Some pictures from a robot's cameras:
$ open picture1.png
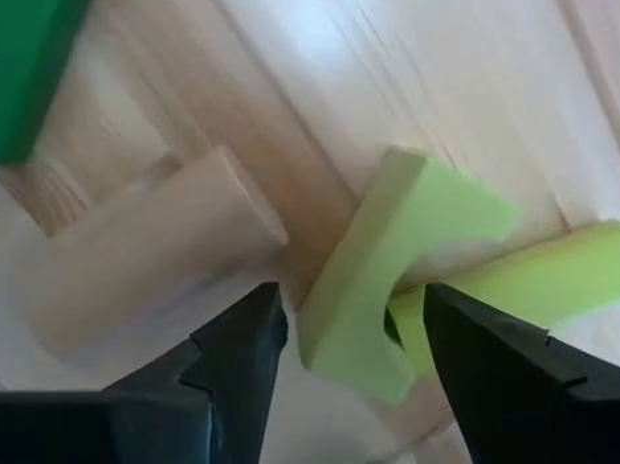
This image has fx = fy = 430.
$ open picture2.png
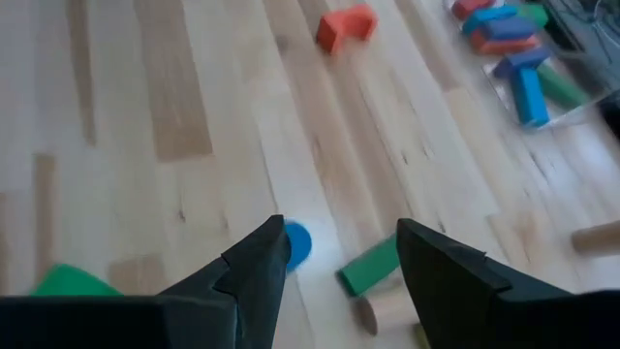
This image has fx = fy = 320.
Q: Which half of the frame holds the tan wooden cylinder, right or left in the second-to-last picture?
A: Left.
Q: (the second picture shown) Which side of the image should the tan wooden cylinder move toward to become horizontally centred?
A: Left.
